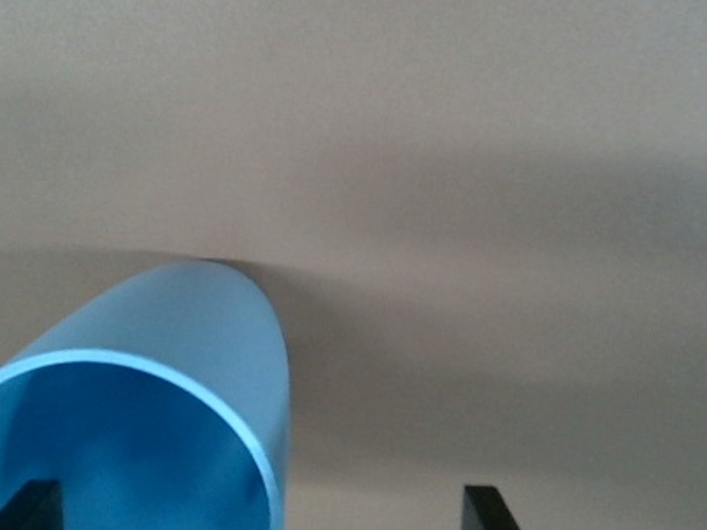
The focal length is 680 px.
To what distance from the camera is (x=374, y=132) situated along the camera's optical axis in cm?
22.5

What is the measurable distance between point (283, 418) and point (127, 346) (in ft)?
0.163

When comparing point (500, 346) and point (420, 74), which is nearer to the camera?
point (420, 74)

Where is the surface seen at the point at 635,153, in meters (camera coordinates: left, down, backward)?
(-0.093, -0.037, -0.228)

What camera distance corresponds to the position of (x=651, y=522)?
0.274m

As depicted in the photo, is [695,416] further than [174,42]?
Yes

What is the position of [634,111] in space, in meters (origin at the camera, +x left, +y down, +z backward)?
(-0.091, -0.050, -0.224)

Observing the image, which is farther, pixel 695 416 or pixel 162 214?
pixel 695 416

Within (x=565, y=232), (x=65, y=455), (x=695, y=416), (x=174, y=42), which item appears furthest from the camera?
(x=695, y=416)

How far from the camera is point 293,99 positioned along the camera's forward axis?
0.728 ft

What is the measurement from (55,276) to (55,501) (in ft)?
0.387

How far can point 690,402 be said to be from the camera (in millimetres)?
257

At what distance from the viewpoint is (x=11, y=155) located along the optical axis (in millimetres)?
227

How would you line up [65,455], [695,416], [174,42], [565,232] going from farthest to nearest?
1. [695,416]
2. [565,232]
3. [174,42]
4. [65,455]

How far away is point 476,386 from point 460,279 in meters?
0.043

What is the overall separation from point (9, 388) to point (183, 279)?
6.1 cm

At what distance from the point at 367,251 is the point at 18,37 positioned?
0.137m

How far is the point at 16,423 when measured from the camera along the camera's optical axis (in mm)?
173

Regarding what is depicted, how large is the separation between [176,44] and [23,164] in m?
0.069

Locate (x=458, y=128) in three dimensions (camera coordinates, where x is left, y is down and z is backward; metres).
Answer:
(-0.034, -0.045, -0.225)

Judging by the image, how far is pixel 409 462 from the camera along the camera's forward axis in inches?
10.45

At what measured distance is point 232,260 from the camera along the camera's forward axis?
9.42 inches

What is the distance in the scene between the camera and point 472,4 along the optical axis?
0.700 ft
